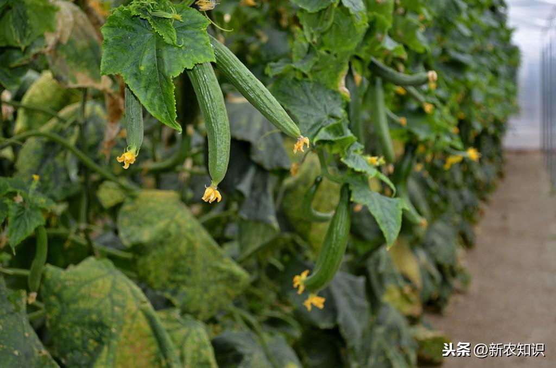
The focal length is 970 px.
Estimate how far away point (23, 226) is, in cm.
124.9
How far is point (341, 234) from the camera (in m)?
1.26
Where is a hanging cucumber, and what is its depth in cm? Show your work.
Pixel: (213, 124)
Opposite edges: (206, 62), (221, 199)
Size in pixels = √((221 - 206)² + (199 - 62)²) = 138 px
Real size ≈ 14.5 cm
Depth = focal length × real size / size in pixels = 970 × 14.5 / 138 = 101.9 cm
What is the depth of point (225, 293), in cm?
151.7
